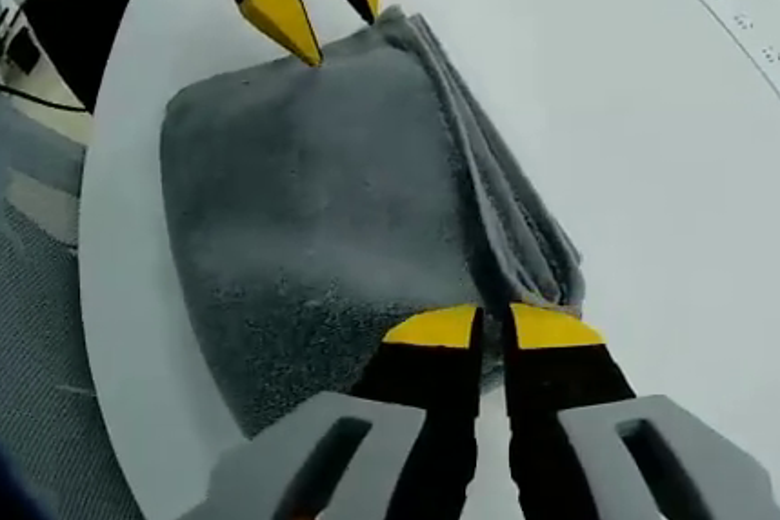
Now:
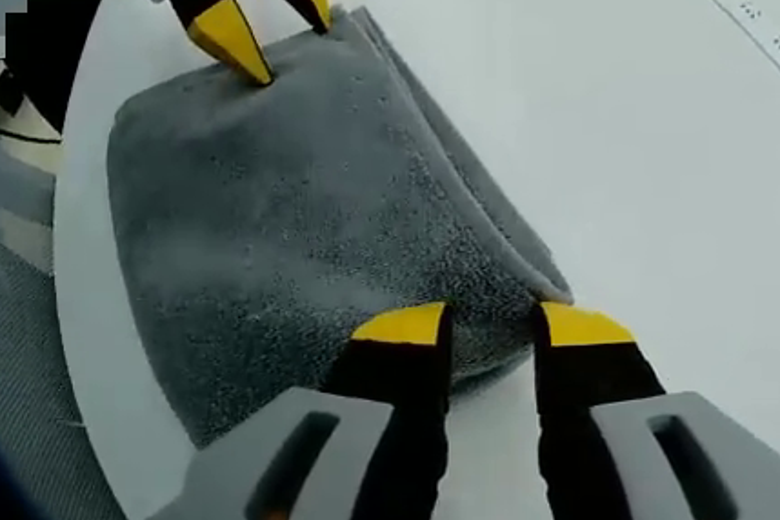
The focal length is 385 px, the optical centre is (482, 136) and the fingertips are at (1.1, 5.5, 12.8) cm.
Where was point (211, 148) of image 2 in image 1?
[270, 137]
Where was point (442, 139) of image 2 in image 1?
[488, 146]
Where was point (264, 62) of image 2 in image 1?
[316, 44]
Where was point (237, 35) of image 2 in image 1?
[291, 14]
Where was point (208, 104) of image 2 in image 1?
[265, 99]
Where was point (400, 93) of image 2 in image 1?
[450, 98]
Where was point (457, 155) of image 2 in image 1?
[500, 162]
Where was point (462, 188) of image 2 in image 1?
[502, 193]
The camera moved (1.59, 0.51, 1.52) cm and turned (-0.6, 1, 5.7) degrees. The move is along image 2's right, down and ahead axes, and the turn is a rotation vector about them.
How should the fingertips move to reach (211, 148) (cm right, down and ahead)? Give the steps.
In image 1: (270, 137)
Lens distortion: too large to triangulate
Estimated depth ≈ 14.0 cm
Right of the camera ≈ -12.0 cm
Down from the camera ≈ 0.5 cm
From the fingertips = (right, down, depth) - fingertips = (-12.0, 0.5, 14.0) - (1.1, 5.5, 12.8) = (-13.1, -5.0, 1.2) cm
Between the fingers? no
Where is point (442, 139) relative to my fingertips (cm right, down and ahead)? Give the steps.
In image 1: (488, 146)
Lens distortion: small
With the camera's turn undone = (488, 146) rotated by (0.6, -1, -5.7) degrees = (482, 142)
Parallax in x = 482 - 442 = 40 px
Pixels from centre = 482 - 482 = 0 px
Depth = (focal length × move right - pixels from centre × move ahead) / parallax = (385 × 1.59 - 0 × 1.52) / 40 = (612.15 - 0) / 40 = 612.15 / 40 = 15.3 cm
Right of the camera = (x - centre x) × depth / focal length = (442 - 482) × 15.3 / 385 = -1.6 cm
Down from the camera = (y - centre y) × depth / focal length = (139 - 136) × 15.3 / 385 = 0.1 cm
From the fingertips = (right, down, depth) - fingertips = (-1.6, 0.1, 15.3) - (1.1, 5.5, 12.8) = (-2.7, -5.4, 2.5) cm
Between the fingers? no
